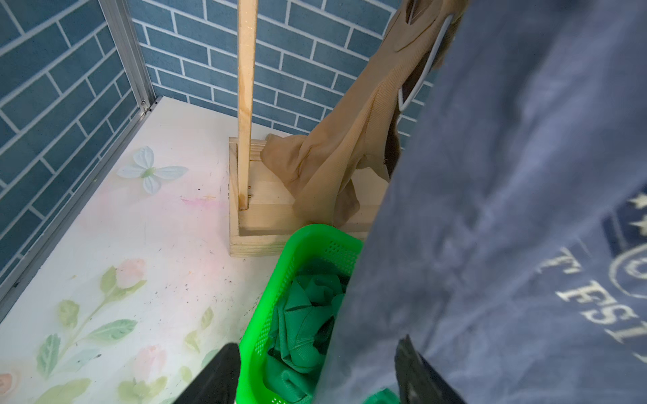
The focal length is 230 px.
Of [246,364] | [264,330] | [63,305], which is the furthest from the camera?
[63,305]

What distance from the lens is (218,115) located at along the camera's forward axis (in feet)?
1.932

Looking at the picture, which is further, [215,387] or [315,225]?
[315,225]

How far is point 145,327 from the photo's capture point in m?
0.332

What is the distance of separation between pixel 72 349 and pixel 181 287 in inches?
5.40

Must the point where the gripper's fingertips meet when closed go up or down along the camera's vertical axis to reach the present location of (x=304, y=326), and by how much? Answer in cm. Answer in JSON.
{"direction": "down", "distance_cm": 8.9}

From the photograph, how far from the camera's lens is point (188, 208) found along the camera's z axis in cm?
44.1

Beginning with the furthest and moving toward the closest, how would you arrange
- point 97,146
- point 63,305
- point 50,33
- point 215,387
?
point 97,146 > point 50,33 > point 63,305 > point 215,387

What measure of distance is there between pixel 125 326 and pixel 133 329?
12 mm

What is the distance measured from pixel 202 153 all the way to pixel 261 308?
1.258 ft

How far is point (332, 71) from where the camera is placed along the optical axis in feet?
1.663

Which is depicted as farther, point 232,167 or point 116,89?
point 116,89

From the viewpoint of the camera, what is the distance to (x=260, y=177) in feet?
1.697

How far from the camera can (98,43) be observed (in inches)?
17.47

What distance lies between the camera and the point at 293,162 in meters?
0.503

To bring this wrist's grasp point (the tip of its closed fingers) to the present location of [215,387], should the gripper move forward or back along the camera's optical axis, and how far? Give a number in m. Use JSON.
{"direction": "back", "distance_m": 0.027}

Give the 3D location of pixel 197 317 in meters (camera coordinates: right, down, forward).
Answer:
(-0.186, 0.148, 0.356)

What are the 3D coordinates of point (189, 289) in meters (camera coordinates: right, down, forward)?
(-0.208, 0.112, 0.372)

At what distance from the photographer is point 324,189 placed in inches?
14.18

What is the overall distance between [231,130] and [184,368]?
48.1cm

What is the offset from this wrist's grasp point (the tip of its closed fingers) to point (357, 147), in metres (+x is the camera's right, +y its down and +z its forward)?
(0.053, -0.132, 0.193)

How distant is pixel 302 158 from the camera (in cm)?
49.8

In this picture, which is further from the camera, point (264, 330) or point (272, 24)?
point (272, 24)

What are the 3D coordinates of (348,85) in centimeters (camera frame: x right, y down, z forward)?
(7.5, -28.5, 52.7)

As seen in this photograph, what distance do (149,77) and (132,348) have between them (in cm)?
57.4

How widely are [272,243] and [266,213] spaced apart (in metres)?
0.094

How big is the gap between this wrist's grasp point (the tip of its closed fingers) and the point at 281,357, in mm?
242
